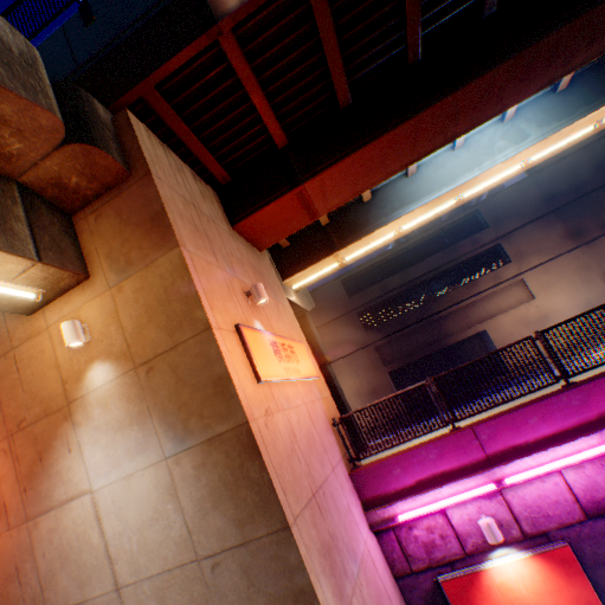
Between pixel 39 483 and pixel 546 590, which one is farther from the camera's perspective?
pixel 546 590

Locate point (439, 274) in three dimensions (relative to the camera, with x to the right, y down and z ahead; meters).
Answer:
(10.36, -2.09, 30.10)

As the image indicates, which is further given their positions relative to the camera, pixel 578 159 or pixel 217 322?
pixel 578 159

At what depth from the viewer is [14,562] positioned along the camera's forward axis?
5.89 m

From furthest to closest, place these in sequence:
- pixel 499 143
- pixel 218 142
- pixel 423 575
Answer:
pixel 499 143 → pixel 218 142 → pixel 423 575

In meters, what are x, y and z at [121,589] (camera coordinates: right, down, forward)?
(-2.78, 4.38, 5.34)

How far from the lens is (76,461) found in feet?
19.4

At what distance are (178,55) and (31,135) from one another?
10.1 feet

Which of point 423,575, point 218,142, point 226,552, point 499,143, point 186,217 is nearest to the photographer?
point 226,552

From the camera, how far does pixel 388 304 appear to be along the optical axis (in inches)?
1217

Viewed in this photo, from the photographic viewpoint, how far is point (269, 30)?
7580 mm

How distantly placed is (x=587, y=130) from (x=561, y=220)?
15727mm

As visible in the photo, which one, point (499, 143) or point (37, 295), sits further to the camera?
point (499, 143)

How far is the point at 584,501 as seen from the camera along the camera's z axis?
25.2ft

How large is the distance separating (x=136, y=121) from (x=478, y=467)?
9.85 metres

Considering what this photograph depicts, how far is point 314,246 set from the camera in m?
15.1

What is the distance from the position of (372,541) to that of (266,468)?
455 centimetres

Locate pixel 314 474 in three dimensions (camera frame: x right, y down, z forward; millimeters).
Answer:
(192, 3127, 6739)

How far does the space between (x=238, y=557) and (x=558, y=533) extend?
21.7 ft

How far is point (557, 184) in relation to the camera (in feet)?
93.5

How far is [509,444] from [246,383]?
5975mm

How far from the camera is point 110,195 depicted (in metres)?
6.68

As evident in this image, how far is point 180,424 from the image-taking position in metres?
5.57
